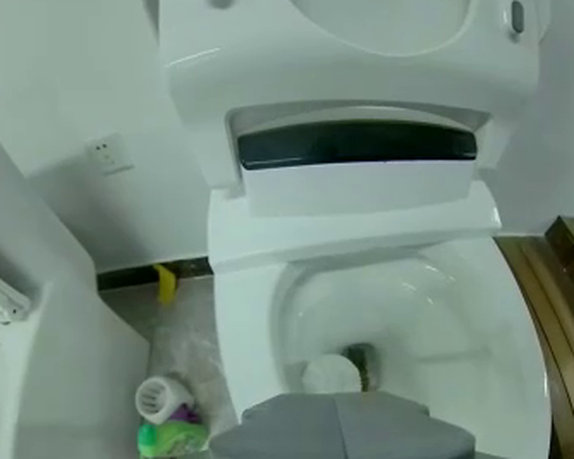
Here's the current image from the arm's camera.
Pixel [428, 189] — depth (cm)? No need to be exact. 31
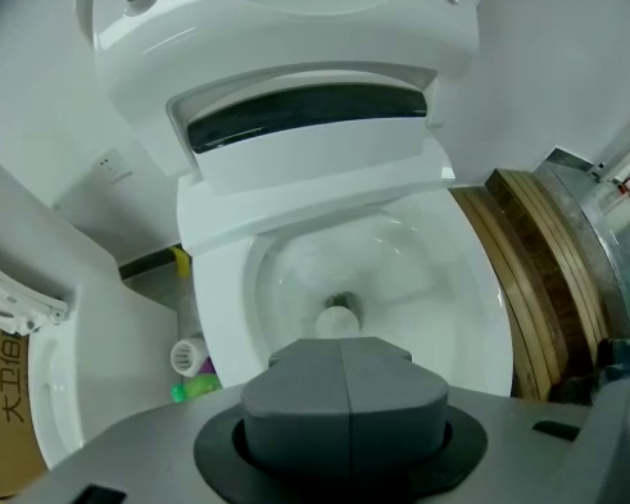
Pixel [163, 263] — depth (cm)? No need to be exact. 71
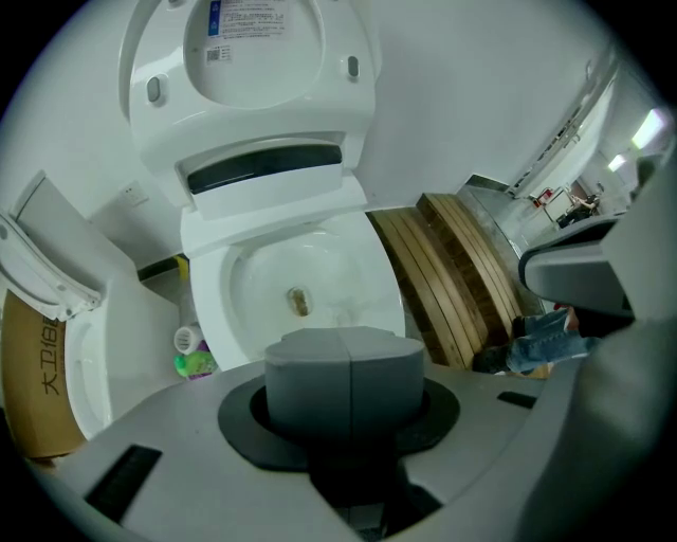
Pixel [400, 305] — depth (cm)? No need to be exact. 29
